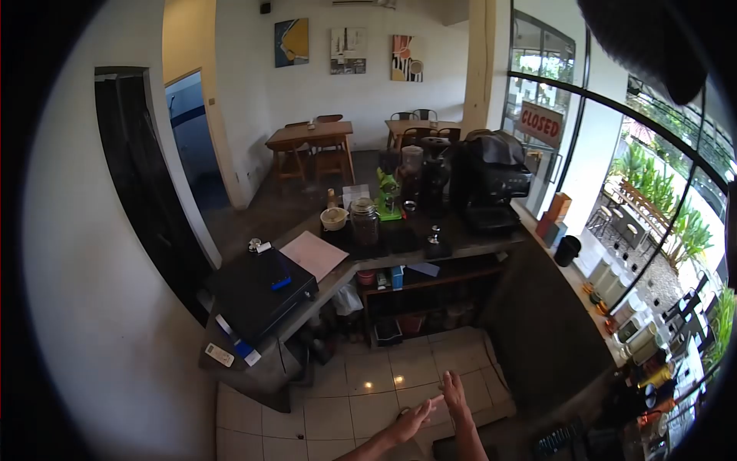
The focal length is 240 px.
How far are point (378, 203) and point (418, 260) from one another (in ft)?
1.269

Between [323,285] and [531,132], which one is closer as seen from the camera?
[323,285]

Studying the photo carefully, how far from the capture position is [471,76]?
1226 millimetres

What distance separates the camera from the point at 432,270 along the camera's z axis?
112.7cm

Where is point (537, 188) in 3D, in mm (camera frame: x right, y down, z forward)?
(1476, -433, 1879)

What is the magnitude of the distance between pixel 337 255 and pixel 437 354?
38.81 inches

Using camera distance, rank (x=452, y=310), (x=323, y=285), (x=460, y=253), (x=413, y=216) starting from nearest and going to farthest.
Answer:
1. (x=323, y=285)
2. (x=460, y=253)
3. (x=413, y=216)
4. (x=452, y=310)

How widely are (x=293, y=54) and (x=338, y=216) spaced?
11.053 feet

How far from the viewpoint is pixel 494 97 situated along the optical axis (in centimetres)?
116.2

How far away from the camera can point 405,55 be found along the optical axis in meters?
2.966

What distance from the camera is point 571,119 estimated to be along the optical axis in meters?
1.201

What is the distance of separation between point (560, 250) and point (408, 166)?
0.866m

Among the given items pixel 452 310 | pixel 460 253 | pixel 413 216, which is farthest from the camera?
pixel 452 310

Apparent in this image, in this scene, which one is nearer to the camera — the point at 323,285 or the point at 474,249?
the point at 323,285

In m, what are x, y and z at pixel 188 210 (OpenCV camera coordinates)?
(-1.670, -0.202, 1.505)

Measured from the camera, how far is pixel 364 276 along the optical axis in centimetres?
104.7

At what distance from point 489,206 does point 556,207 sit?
35.4cm

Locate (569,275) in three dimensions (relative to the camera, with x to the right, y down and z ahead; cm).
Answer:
(83.9, 19.0, 80.2)

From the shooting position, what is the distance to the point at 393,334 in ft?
4.434

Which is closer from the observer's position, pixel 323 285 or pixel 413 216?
pixel 323 285

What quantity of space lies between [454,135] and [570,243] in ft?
7.413

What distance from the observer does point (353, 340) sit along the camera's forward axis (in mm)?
1378

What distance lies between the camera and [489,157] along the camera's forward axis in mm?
903
